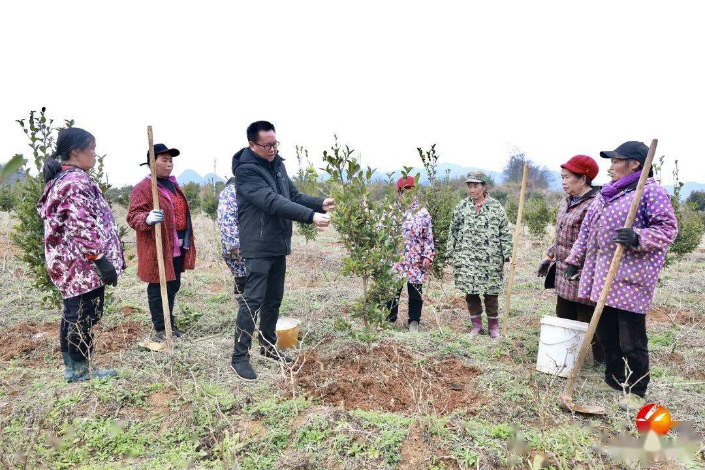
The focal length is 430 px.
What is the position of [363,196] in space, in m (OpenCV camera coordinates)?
(0.08, -0.28, 3.20)

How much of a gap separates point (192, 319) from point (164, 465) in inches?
95.3

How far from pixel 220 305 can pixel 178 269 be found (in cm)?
159

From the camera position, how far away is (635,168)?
3.02m

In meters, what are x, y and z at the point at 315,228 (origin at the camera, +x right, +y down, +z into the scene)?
(-0.76, -0.14, 8.97)

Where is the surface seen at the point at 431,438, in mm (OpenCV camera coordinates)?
(461, 1181, 2518)

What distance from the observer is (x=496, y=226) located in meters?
4.40

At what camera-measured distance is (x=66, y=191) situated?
2.89 meters

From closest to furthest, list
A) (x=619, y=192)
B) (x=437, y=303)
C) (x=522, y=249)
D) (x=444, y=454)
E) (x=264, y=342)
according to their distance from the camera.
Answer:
(x=444, y=454) < (x=619, y=192) < (x=264, y=342) < (x=437, y=303) < (x=522, y=249)

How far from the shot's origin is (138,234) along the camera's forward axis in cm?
391

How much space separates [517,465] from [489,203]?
8.80ft

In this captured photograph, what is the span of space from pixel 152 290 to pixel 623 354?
3924mm

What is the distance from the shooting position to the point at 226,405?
2.89 m

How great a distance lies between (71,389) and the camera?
3068 mm

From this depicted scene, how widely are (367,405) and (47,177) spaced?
2759mm

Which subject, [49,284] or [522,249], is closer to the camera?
[49,284]

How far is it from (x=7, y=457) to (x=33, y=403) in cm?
97

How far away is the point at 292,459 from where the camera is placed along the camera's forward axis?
7.78ft

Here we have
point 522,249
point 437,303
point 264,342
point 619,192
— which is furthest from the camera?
point 522,249

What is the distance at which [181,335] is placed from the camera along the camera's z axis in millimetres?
4223

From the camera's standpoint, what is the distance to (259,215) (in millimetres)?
3236

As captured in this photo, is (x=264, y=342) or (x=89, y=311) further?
(x=264, y=342)

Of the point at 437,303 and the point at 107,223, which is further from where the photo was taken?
the point at 437,303
